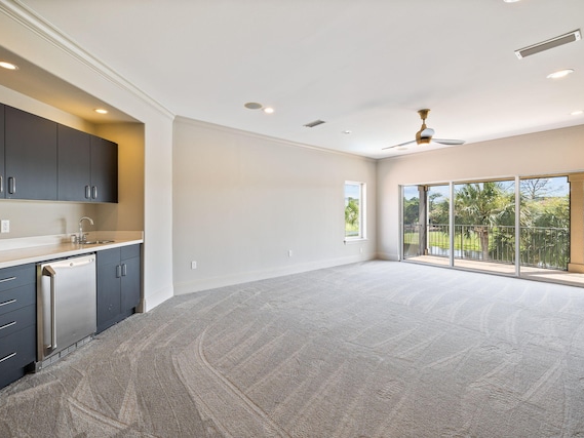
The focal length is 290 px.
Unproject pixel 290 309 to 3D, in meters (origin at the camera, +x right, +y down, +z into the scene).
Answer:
(-0.02, 1.22, 3.97)

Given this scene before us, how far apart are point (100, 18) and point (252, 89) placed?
5.51 feet

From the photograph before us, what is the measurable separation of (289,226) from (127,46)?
165 inches

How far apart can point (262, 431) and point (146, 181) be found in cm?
324

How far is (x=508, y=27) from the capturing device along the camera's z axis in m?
2.45

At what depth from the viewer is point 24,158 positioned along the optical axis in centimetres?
257

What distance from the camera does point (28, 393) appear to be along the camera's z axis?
2.08 meters

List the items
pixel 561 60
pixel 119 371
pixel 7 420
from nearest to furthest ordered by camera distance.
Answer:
pixel 7 420, pixel 119 371, pixel 561 60

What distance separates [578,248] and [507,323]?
165 inches

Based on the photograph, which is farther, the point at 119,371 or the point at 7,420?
the point at 119,371

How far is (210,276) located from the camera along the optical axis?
195 inches

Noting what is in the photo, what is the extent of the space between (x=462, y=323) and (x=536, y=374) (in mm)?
1104

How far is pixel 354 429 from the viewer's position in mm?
1805

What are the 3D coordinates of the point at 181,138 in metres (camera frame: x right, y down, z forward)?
(-1.77, -1.28, 4.61)

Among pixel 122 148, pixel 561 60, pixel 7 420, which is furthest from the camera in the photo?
pixel 122 148

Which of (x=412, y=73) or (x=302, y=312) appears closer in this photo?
(x=412, y=73)

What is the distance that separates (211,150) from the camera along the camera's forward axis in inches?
196

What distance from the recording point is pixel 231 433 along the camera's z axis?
1.75 m

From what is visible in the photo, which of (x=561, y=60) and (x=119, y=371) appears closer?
(x=119, y=371)

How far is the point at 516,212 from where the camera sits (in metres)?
6.08

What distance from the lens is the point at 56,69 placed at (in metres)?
2.50

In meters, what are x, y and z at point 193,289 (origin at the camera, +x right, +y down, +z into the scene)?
(-1.61, 1.15, 4.72)

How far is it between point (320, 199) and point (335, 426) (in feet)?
17.4
